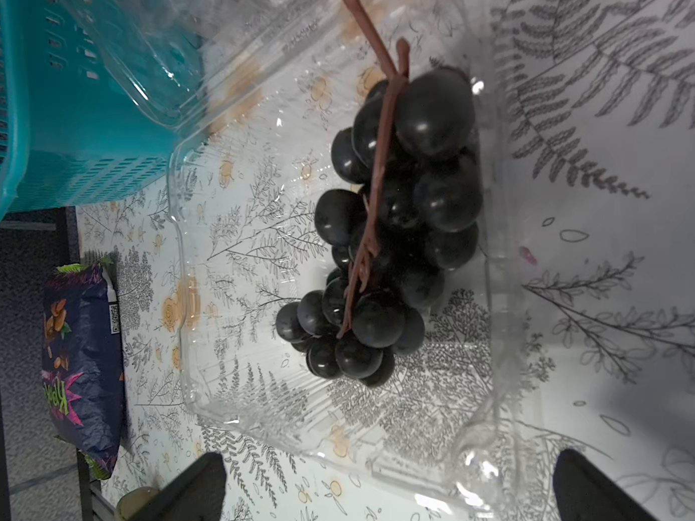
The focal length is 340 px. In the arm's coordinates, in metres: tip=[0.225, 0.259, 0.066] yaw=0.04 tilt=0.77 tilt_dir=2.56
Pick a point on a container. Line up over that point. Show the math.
Container: at (422, 433)
Spot straight below the gripper: (471, 403)
Error right in the picture ≈ -0.024 m
Error up in the picture ≈ -0.019 m
Picture right, in the arm's axes = (cos(yaw), sin(yaw)) = (cos(0.04), sin(0.04)) = (0.999, 0.040)
Picture up, in the arm's axes = (-sin(yaw), cos(yaw)) = (-0.040, 0.999)
Move = error right × picture right + error up × picture up = -0.024 × (0.999, 0.040) + (-0.019) × (-0.040, 0.999) = (-0.023, -0.020) m
Target = tip + move = (0.225, 0.259) + (-0.023, -0.020) = (0.202, 0.239) m
Length of the move = √((-0.023)² + (-0.020)²) = 0.030 m
Lined up before moving (within 0.02 m)? 0.030 ≥ 0.02, so no
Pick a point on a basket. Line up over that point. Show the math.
Basket: at (65, 145)
Spot straight below the gripper: (471, 403)
Error right in the picture ≈ -0.203 m
Error up in the picture ≈ 0.115 m
Picture right, in the arm's axes = (cos(yaw), sin(yaw)) = (cos(0.04), sin(0.04)) = (0.999, 0.040)
Picture up, in the arm's axes = (-sin(yaw), cos(yaw)) = (-0.040, 0.999)
Move = error right × picture right + error up × picture up = -0.203 × (0.999, 0.040) + 0.115 × (-0.040, 0.999) = (-0.207, 0.107) m
Target = tip + move = (0.225, 0.259) + (-0.207, 0.107) = (0.018, 0.366) m
Length of the move = √((-0.207)² + 0.107²) = 0.233 m
Lined up before moving (within 0.02 m)? 0.233 ≥ 0.02, so no
